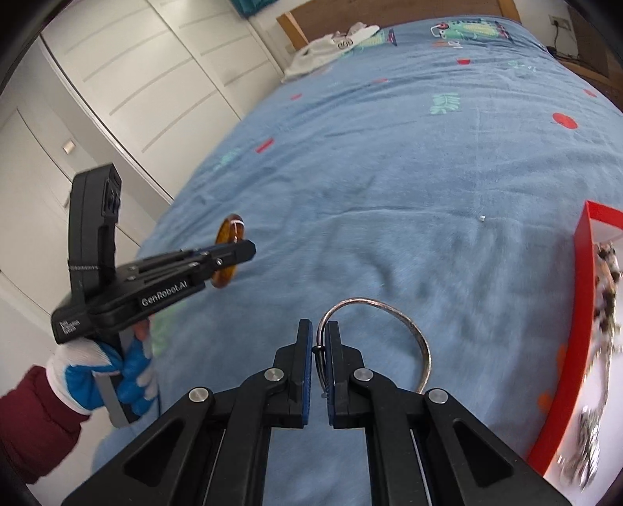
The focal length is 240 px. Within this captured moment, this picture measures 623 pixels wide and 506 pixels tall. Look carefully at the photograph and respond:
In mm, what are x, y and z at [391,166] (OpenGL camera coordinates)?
(84, 92, -236)

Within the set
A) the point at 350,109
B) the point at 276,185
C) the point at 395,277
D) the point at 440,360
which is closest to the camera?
the point at 440,360

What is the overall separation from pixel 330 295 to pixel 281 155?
0.29 meters

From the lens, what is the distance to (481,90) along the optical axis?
0.27m

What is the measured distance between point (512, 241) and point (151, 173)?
131.4 centimetres

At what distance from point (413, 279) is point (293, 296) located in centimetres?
10.0

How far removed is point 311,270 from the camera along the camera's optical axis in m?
0.21

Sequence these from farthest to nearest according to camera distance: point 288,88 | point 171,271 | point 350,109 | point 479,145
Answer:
point 288,88, point 350,109, point 479,145, point 171,271

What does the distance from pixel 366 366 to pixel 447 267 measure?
86 millimetres

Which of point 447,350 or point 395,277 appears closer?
point 447,350

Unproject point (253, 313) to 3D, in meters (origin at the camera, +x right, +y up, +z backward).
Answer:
(-0.055, -0.057, -0.220)

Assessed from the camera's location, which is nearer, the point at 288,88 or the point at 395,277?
the point at 395,277

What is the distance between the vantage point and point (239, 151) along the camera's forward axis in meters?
0.55

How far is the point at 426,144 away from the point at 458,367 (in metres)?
0.23

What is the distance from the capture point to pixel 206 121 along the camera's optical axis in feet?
3.81

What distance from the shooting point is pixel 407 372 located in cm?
12.2

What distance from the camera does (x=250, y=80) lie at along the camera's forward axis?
4.447 feet

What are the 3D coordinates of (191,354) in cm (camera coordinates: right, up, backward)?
(-13.8, -11.4, -23.5)

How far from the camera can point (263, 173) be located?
0.38 metres

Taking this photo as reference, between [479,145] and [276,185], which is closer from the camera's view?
[479,145]

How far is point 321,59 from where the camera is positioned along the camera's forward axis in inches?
38.19

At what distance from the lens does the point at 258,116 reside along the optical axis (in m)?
0.76

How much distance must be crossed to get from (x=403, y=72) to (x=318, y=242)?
1.731 ft
